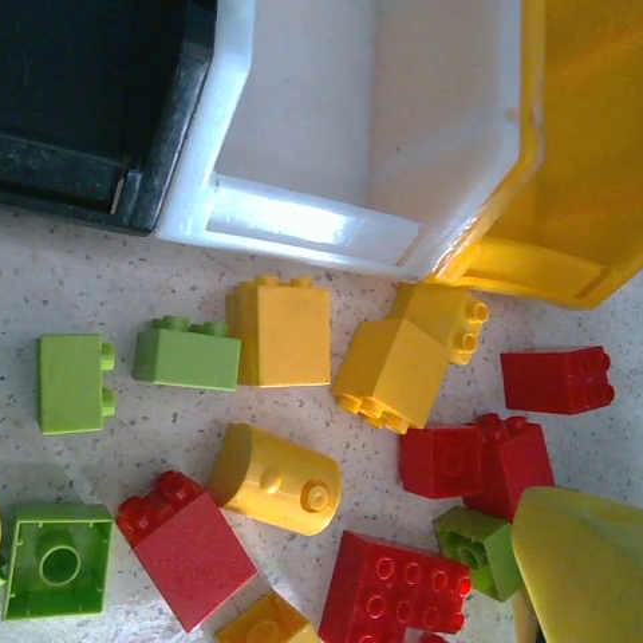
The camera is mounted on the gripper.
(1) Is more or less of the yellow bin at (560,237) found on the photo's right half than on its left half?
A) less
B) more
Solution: B) more
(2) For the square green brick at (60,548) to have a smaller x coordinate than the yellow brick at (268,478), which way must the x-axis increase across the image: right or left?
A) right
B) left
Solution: A) right
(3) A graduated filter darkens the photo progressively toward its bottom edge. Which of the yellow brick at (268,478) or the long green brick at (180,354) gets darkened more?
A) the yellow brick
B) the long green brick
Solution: A) the yellow brick
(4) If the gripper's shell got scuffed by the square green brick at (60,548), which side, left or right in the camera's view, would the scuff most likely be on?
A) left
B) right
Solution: A) left
